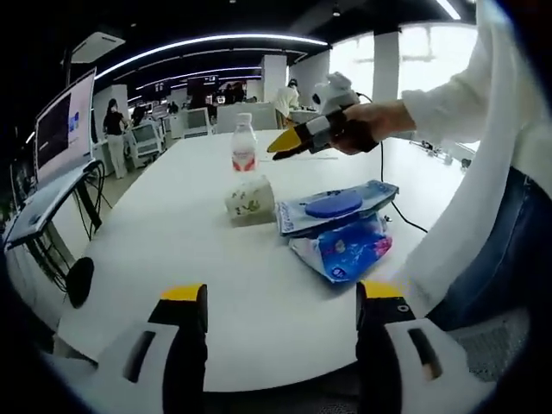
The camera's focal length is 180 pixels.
1. Distance of the surface at 374,105 relative to the surface at 229,352?
0.394 metres.
2. Distance of the surface at 222,122 relative to the surface at 224,131?
0.068 metres.
3. Distance of the surface at 238,175 relative to the surface at 134,176?
3.371 metres.
4. How far back from the lens is the surface at 134,176?
2.471 metres.
5. Estimate the camera's range to the surface at 224,131.
1.196 metres.
6. Please tell me whether the surface at 282,212 or the surface at 222,122 is farther from the camera.
The surface at 222,122.
7. Would the surface at 229,352 be farther from the viewpoint than the surface at 374,105? Return a boolean.
False
8. What depth does the camera see the surface at 238,175 at?
0.363 metres.
